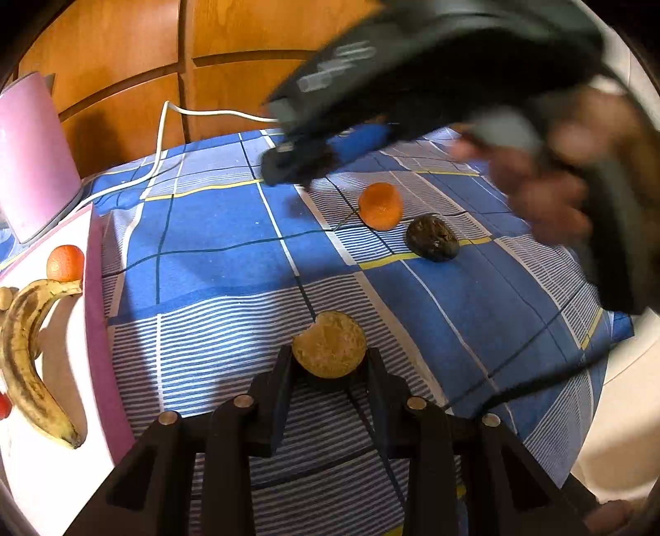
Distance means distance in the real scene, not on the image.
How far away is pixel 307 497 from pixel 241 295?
0.383ft

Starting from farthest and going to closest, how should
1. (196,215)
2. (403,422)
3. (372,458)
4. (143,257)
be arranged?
(196,215)
(143,257)
(372,458)
(403,422)

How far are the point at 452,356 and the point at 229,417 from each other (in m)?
0.12

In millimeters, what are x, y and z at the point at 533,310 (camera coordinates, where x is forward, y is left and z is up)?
(162, -174, -20)

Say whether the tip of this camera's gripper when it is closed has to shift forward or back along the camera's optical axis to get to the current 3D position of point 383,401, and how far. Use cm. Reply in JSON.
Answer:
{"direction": "back", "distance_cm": 5.4}

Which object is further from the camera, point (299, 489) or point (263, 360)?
point (263, 360)

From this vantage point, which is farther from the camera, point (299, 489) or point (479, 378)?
point (479, 378)

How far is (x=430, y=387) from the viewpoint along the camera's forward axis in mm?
117

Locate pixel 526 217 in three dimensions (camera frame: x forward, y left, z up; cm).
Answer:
(7.4, -7.7, 2.7)

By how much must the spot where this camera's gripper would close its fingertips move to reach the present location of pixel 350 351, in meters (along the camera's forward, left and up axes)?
(-0.025, -0.010, 0.007)

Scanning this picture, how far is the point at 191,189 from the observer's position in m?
0.23

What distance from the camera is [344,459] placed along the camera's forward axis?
3.57 inches

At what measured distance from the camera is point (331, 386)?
10.6 centimetres

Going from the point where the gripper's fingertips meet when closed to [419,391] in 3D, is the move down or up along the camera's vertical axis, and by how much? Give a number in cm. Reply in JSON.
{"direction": "down", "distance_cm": 1.8}

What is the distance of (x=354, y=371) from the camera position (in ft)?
0.34

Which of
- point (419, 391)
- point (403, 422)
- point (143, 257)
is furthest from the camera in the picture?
point (143, 257)

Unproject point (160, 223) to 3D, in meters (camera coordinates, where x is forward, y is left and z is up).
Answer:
(0.190, 0.153, 0.058)

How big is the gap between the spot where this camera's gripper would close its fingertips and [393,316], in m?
0.05

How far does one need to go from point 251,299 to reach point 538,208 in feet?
0.50

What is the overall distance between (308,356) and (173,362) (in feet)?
0.24

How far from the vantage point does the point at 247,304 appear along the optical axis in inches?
5.69

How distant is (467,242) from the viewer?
0.706 feet

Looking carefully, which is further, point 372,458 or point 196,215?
point 196,215

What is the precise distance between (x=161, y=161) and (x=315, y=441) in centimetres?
41.4

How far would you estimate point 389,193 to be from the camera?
0.19m

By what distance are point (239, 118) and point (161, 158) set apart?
157 mm

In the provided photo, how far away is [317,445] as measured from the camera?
0.311 feet
